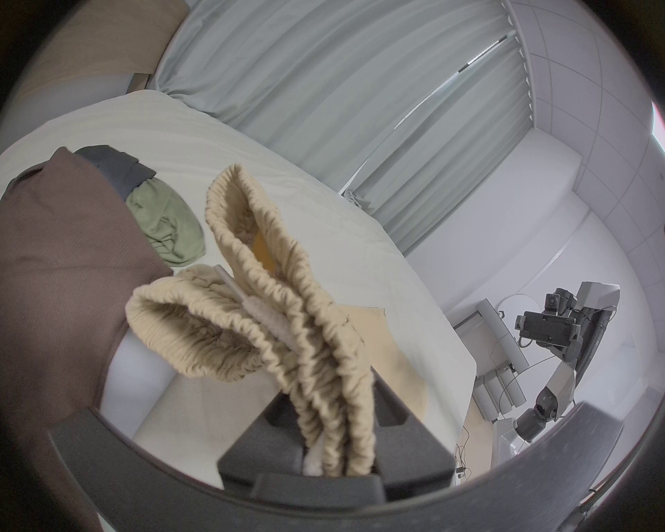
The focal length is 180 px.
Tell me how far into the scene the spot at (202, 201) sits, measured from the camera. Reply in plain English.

Along the camera's viewing axis, the spot at (202, 201) is 0.27 m out.

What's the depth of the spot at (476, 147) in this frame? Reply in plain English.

Along the camera's viewing axis, the spot at (476, 147) is 1.27 m out.

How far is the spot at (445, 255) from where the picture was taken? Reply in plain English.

The spot at (445, 255) has a depth from the camera of 1.94 m.

